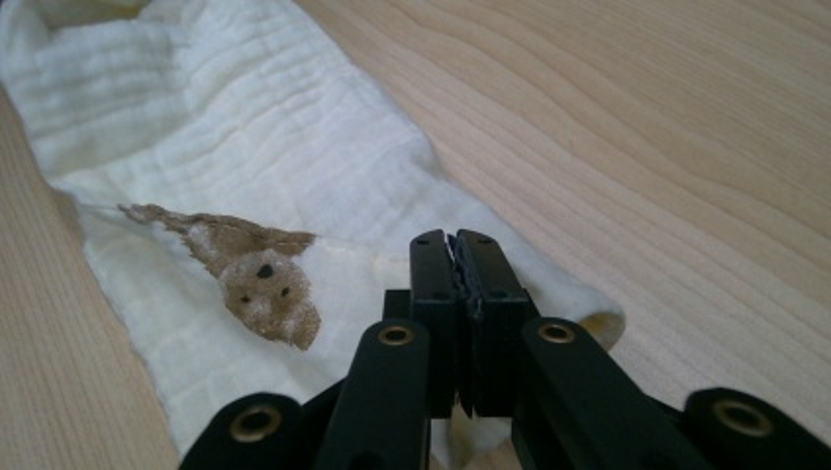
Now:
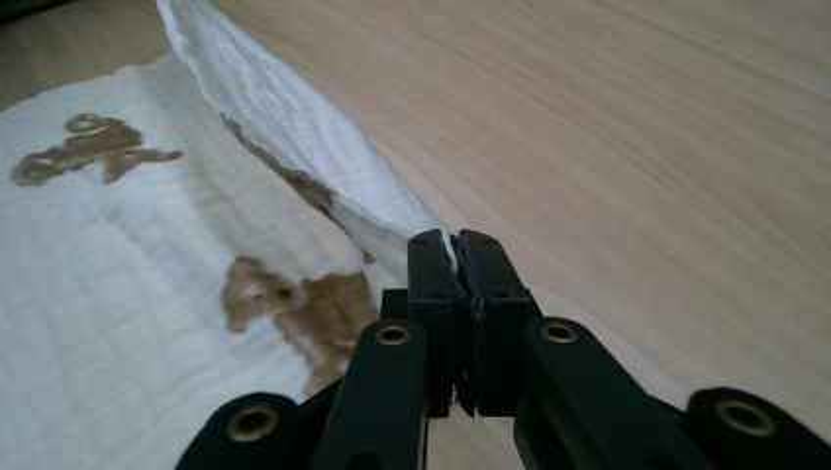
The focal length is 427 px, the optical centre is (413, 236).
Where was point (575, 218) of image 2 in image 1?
[746, 104]
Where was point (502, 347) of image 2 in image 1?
on the gripper
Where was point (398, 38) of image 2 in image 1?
out of view
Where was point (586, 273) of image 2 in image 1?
[771, 167]
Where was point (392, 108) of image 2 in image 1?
out of view
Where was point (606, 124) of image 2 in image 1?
out of view
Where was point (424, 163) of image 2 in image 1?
[547, 50]
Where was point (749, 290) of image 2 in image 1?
out of view
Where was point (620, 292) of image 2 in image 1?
[820, 188]
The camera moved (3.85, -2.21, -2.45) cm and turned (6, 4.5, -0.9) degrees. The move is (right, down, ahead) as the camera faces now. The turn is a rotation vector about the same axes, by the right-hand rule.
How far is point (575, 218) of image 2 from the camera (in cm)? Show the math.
Match in image 1: (746, 104)
Lens distortion: small
Without the rotation = (746, 104) rotated by (-6, -4.5, 0.9) degrees = (689, 162)
Parallax in x = 689 − 575 = 114 px
Pixels from centre = 689 − 413 = 276 px
Depth = (focal length × move right − pixels from centre × move ahead) / parallax = (427 × 3.85 − 276 × (-2.45)) / 114 = (1643.95 − (-676.2)) / 114 = 2320.15 / 114 = 20.4 cm
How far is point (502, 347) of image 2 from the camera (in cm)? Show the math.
Match in image 1: it moves with the camera, so can't triangulate
Depth ≈ 7.6 cm
